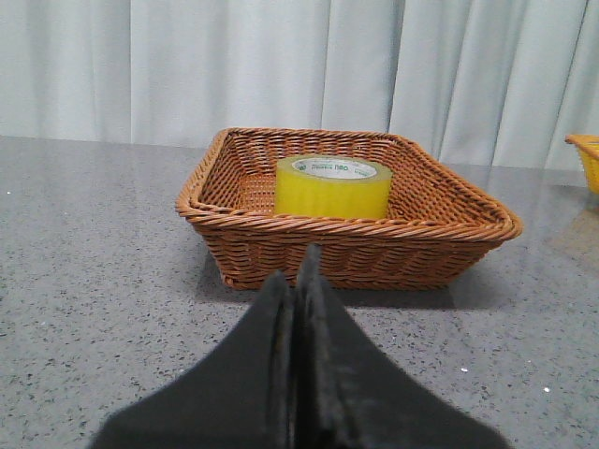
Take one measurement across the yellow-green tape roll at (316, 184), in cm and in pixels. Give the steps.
Actual size: about 10.2 cm
Edges: (276, 183), (388, 189)
Size in pixels = sqrt((388 - 276)^2 + (189 - 183)^2) = 112 px
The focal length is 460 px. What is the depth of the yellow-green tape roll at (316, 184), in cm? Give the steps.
Distance from the camera = focal length * actual size / size in pixels = 460 * 10.2 / 112 = 41.9 cm
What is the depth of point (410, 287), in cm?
34.6
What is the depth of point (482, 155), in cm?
81.2
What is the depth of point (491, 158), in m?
0.814
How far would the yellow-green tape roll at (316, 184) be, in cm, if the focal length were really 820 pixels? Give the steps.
Distance from the camera = focal length * actual size / size in pixels = 820 * 10.2 / 112 = 74.7 cm
